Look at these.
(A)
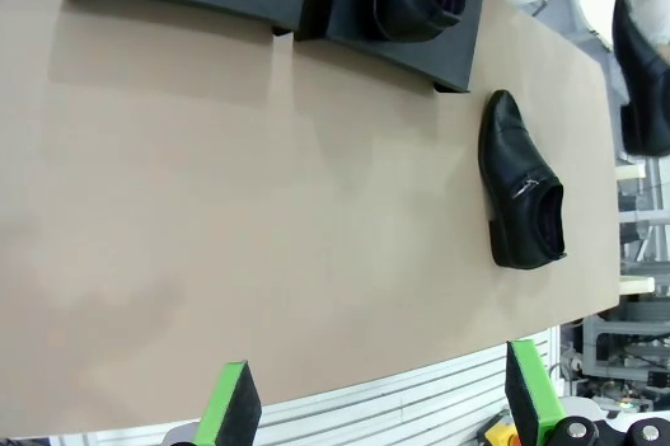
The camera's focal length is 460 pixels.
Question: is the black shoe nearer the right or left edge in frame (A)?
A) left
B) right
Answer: B) right

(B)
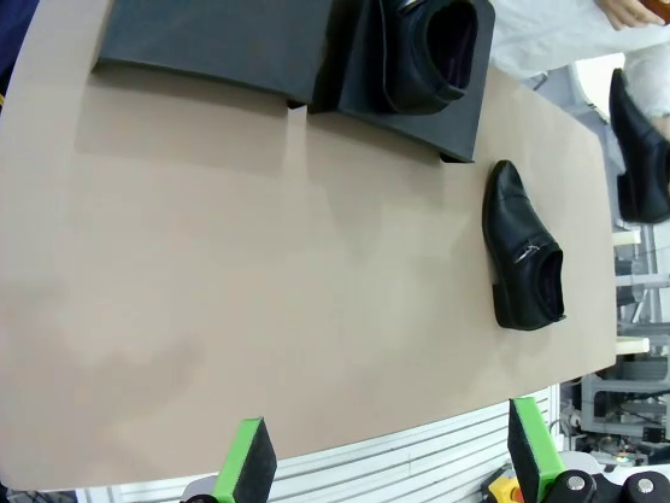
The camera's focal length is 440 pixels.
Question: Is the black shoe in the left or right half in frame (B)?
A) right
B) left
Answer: A) right

